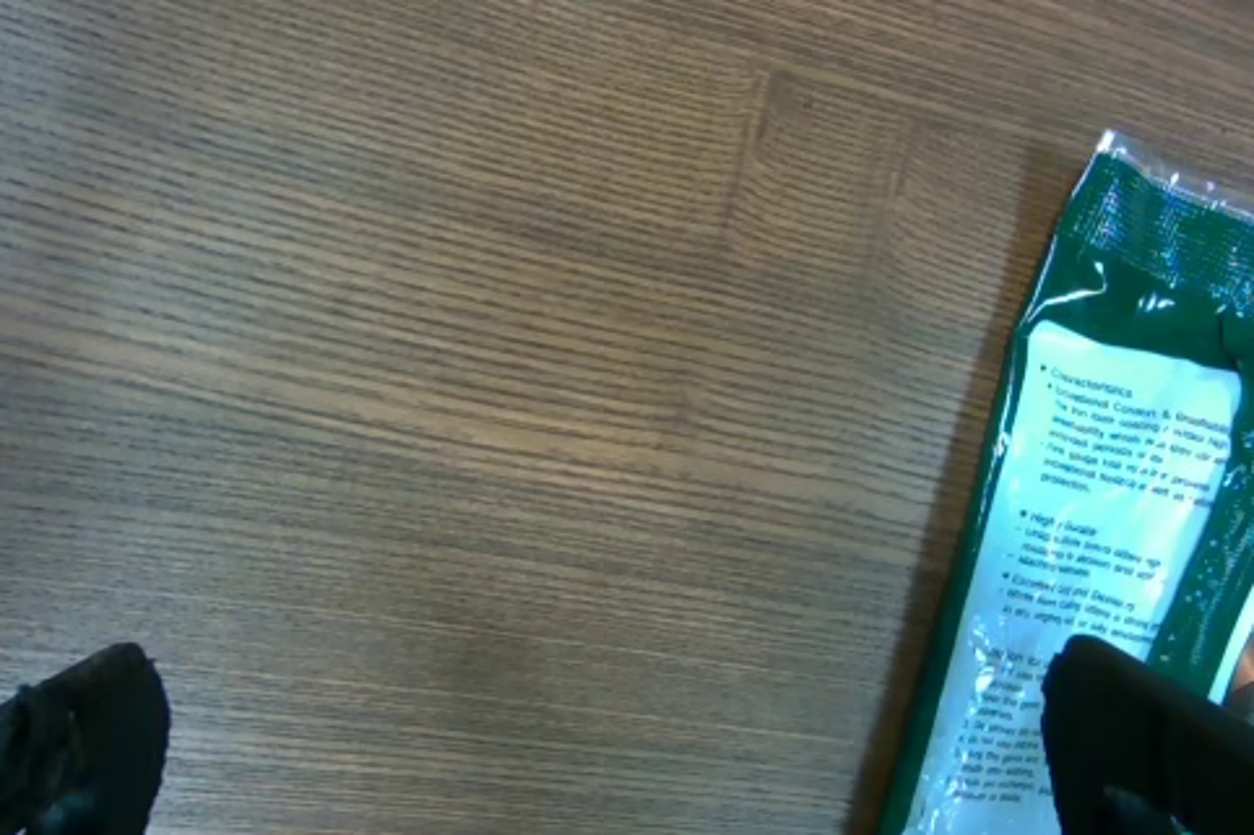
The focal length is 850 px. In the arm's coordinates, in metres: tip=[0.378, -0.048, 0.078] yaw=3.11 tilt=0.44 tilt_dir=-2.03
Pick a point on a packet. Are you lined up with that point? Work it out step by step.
Packet: at (1208, 464)
Spot straight below the gripper: (521, 524)
Offset right in the image ~ 0.168 m
Offset up in the image ~ 0.011 m
Image right, in the arm's axes = (cos(yaw), sin(yaw)) = (cos(3.11), sin(3.11)) = (-1.000, 0.032)
Image up, in the arm's axes = (-sin(yaw), cos(yaw)) = (-0.032, -1.000)
Move = offset right * image right + offset up * image up = 0.168 * (-1.000, 0.032) + 0.011 * (-0.032, -1.000) = (-0.168, -0.006) m
Target = tip + move = (0.378, -0.048) + (-0.168, -0.006) = (0.210, -0.054) m
Length of the move = sqrt((-0.168)**2 + (-0.006)**2) = 0.168 m
Lined up (within 0.02 m)? 0.168 >= 0.02, so no
